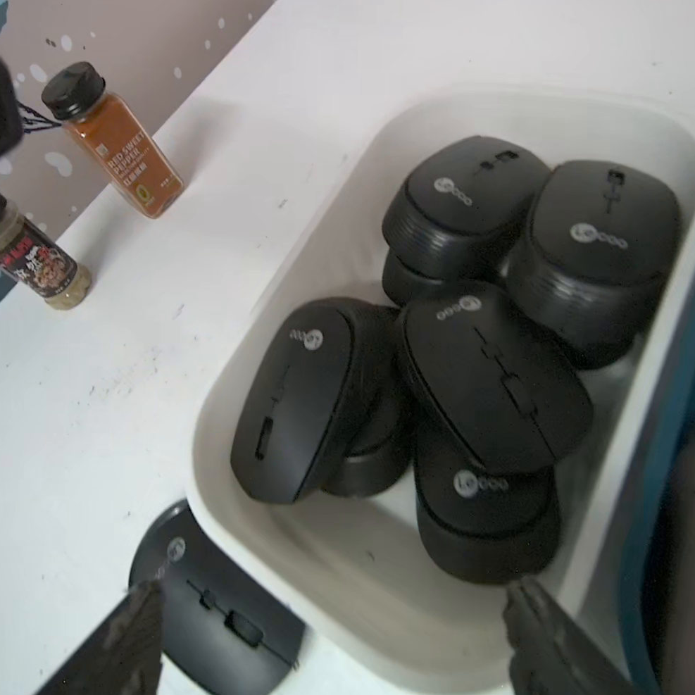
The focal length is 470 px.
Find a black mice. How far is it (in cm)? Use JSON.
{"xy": [229, 631], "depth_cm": 20.3}
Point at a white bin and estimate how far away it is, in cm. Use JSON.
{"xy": [336, 555], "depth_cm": 22.4}
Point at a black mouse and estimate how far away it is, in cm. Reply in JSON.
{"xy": [590, 259], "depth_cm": 18.4}
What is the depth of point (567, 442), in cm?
17.2
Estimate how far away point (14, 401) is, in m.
0.352
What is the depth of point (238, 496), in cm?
21.7
